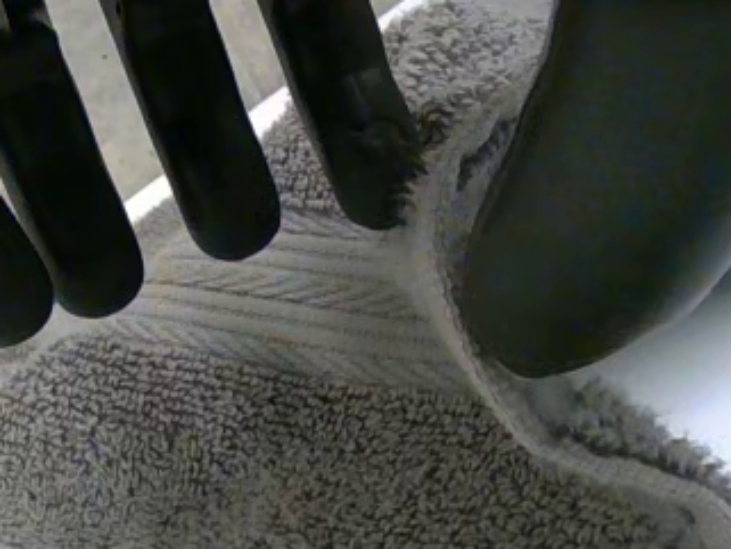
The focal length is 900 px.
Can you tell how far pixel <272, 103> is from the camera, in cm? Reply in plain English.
The distance from the camera to pixel <272, 103> is 63.8 cm.
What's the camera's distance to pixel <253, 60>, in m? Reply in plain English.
From the lens, pixel <253, 60> is about 0.650 m away.
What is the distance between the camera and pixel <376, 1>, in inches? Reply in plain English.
The z-distance from the camera to pixel <376, 1> is 27.3 in.
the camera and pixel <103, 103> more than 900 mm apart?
No.
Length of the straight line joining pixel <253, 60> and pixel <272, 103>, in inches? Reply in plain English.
The segment joining pixel <253, 60> and pixel <272, 103> has a length of 1.5 in.
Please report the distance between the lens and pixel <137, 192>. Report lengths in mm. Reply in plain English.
In camera coordinates, pixel <137, 192> has a depth of 615 mm.
